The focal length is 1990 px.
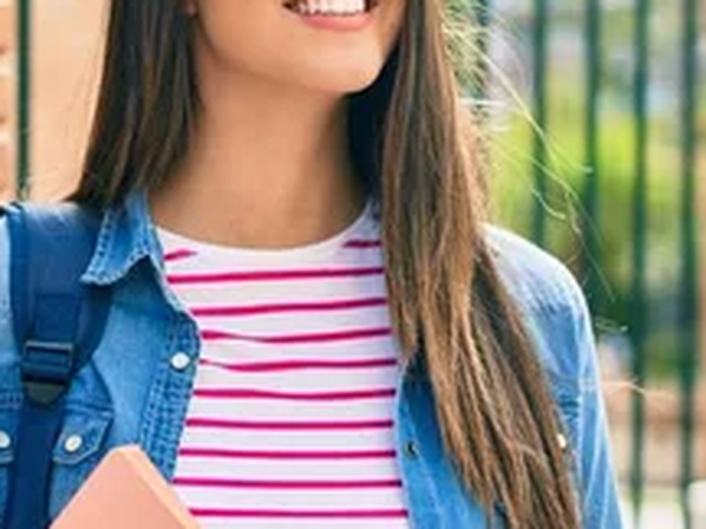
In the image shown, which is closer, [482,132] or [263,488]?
[263,488]

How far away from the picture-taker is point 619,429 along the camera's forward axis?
21953 mm

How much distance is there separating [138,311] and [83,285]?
0.19 feet

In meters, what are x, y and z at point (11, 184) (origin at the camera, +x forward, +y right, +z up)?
(2.60, -0.45, 0.10)

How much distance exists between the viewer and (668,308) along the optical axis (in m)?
28.0

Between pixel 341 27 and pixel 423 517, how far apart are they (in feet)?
1.54

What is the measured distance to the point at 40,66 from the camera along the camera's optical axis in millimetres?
7840

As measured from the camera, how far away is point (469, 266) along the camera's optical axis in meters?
1.93

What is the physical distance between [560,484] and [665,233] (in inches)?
1202

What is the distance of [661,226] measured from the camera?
33.2 meters

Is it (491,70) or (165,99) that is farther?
(491,70)

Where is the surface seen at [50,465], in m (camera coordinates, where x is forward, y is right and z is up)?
(1.78, -0.27, -0.18)

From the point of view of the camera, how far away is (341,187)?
2.04 m

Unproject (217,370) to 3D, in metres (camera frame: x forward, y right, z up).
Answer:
(1.85, -0.13, -0.10)

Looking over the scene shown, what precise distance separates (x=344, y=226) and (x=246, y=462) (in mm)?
326

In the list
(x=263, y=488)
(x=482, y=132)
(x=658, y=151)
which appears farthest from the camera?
(x=658, y=151)

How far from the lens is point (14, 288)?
6.02 ft

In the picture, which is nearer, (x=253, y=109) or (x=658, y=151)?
(x=253, y=109)

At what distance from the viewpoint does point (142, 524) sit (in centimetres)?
158

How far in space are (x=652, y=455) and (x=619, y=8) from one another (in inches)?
1166

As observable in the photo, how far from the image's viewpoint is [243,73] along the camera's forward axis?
197cm

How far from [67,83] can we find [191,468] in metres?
5.91

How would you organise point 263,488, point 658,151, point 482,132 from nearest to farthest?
point 263,488, point 482,132, point 658,151
